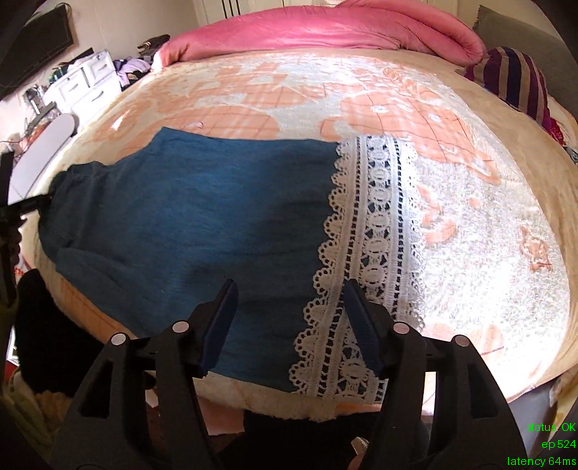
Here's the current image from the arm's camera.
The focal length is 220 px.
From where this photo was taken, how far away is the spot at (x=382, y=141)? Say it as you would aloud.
Eighteen centimetres
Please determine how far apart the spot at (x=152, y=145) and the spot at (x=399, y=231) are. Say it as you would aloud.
Thirty-one centimetres
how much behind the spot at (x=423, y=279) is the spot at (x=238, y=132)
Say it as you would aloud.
Thirteen centimetres
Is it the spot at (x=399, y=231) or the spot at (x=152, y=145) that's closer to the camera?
The spot at (x=399, y=231)
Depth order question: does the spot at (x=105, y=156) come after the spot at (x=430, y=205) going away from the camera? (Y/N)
Y
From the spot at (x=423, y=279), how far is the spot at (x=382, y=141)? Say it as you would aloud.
Thirteen centimetres
